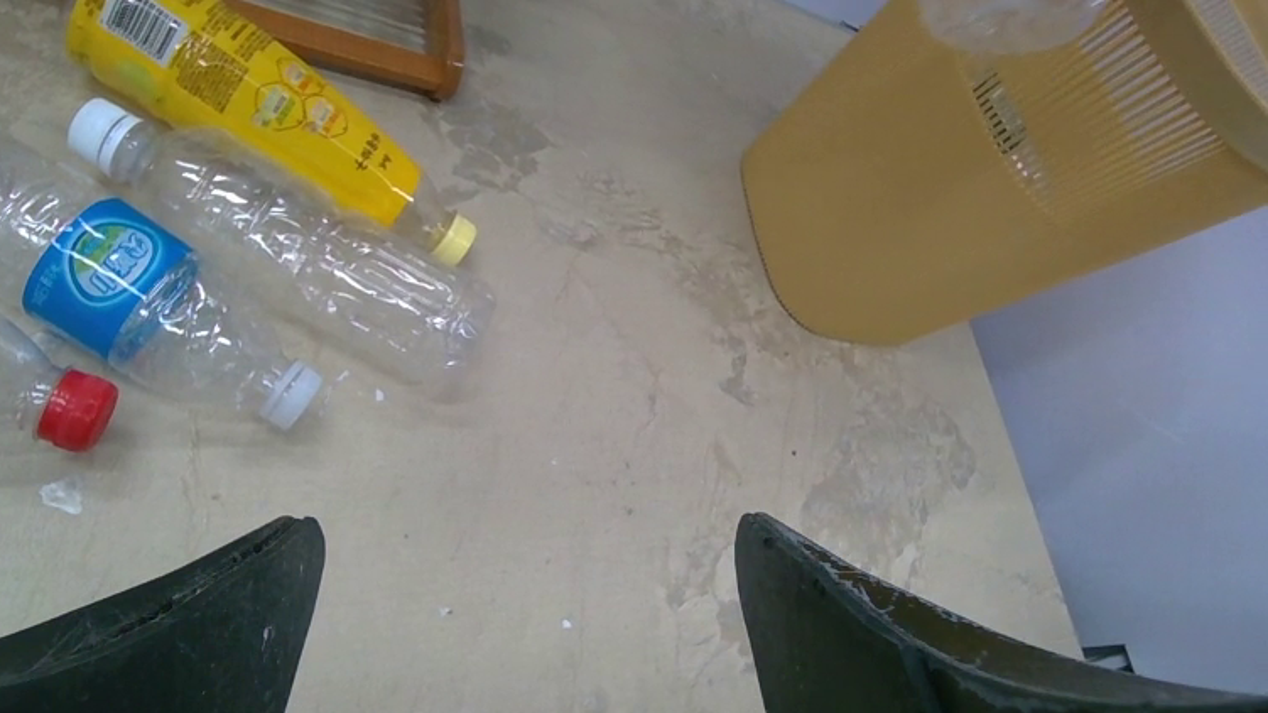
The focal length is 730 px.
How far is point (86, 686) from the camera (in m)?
0.07
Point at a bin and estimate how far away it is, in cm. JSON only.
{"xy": [961, 176], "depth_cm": 45.7}
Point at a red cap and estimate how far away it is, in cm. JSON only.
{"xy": [76, 413], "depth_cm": 28.6}
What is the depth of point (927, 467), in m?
0.63
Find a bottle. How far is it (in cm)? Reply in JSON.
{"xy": [53, 240], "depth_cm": 29.0}
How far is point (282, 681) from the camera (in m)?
0.13
